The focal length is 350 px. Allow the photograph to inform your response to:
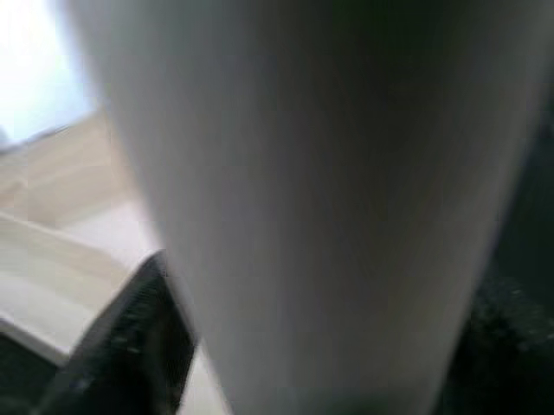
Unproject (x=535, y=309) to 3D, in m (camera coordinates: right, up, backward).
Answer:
(0.045, -0.019, -0.060)

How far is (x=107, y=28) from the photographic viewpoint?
0.04 metres

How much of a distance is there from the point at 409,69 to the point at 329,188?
0.02m

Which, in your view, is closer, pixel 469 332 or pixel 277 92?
pixel 277 92

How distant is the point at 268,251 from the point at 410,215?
21 mm

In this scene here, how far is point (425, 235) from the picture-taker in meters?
0.05

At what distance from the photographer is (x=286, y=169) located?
0.04 m

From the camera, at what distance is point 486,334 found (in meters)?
0.06

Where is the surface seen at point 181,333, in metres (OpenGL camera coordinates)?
(-0.019, -0.026, -0.070)

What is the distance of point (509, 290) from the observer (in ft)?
0.21

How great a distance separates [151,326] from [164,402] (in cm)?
1.7

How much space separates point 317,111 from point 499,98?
0.080 ft

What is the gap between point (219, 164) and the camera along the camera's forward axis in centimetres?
4.7

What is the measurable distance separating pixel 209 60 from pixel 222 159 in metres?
0.01

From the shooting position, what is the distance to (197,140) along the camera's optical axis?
4.6 centimetres

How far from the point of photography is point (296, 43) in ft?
0.13

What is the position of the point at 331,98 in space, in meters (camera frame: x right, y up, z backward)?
(0.006, 0.012, -0.041)

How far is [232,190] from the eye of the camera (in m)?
0.05

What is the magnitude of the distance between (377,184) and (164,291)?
0.04 metres
